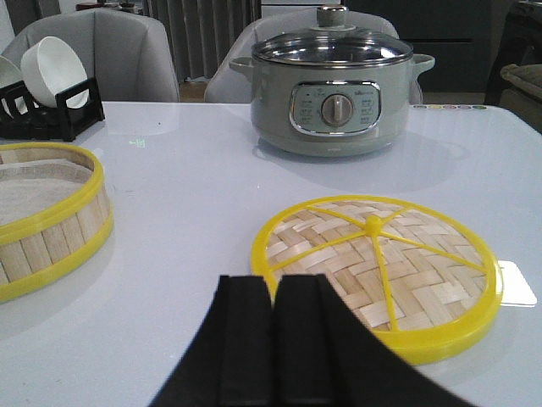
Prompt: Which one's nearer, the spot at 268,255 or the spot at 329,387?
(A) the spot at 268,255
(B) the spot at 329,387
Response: B

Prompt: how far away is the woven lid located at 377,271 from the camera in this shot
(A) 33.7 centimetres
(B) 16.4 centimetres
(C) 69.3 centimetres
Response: A

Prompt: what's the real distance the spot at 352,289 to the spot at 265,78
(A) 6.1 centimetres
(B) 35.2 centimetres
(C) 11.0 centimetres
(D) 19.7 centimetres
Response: B

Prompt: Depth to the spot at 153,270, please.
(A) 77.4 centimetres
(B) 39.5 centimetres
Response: B

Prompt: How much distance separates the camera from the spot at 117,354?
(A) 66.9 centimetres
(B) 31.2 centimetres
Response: B

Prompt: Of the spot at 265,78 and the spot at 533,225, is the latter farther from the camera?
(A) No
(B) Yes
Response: A

